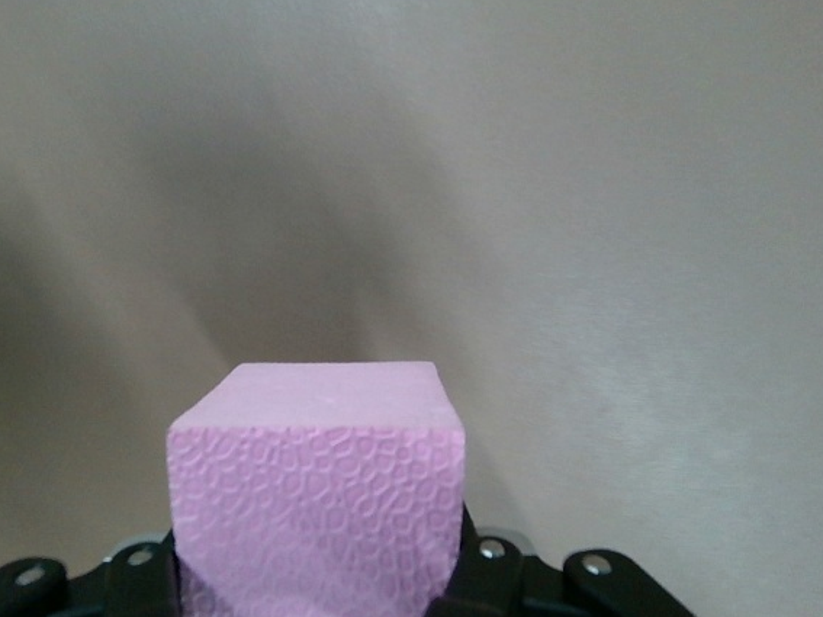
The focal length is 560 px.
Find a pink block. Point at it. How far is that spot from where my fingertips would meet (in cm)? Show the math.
Where the fingertips would meet: at (332, 492), depth: about 16.4 cm
Pink block: at (315, 474), depth: about 10.8 cm
Ahead = object depth - fingertip depth = 10.8 - 16.4 = -5.6 cm
Right of the fingertips: about 0.1 cm
Down from the fingertips: about -2.4 cm
Distance = sqrt(ahead^2 + right^2 + down^2) = sqrt((-5.6)^2 + 0.1^2 + (-2.4)^2) = 6.1 cm
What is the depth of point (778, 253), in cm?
22.5
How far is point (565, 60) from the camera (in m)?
0.233
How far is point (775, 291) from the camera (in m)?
0.226
